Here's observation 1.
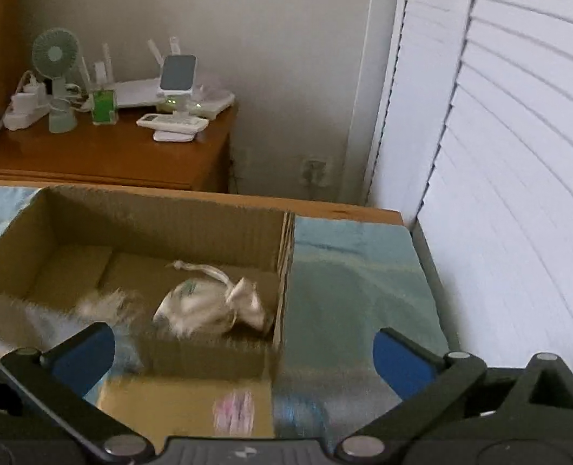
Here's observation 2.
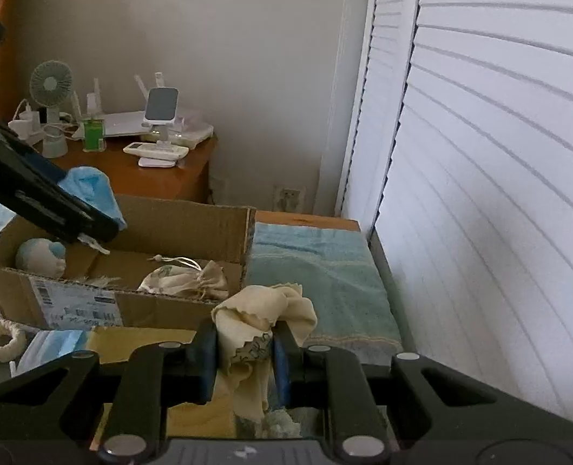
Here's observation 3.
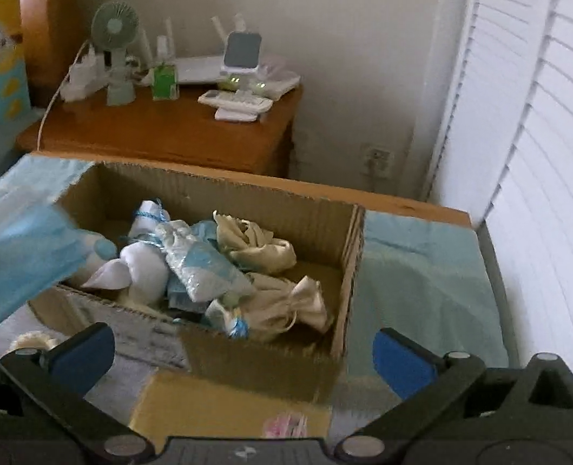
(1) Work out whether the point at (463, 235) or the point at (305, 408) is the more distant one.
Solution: the point at (463, 235)
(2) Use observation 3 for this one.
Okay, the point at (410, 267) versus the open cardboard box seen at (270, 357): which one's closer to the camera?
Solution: the open cardboard box seen at (270, 357)
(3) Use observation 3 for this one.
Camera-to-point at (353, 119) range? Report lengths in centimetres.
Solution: 93.6 cm
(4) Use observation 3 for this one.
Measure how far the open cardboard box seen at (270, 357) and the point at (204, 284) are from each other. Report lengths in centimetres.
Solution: 6.2 cm
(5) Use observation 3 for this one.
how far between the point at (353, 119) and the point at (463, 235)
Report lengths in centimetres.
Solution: 60.3 cm
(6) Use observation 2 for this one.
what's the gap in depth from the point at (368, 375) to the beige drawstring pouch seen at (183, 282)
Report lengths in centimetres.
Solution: 23.7 cm
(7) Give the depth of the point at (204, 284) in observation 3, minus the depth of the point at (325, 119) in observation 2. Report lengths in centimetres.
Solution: -75.9 cm
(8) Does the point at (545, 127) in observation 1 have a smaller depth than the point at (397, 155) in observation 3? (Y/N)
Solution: Y
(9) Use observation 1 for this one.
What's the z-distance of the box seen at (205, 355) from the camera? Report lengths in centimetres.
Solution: 22.7 cm
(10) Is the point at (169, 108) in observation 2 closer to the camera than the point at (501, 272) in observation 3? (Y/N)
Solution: N
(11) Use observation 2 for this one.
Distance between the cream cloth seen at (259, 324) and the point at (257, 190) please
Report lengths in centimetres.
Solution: 97.8 cm
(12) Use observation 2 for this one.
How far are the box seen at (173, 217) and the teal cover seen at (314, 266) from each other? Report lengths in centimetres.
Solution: 15.7 cm
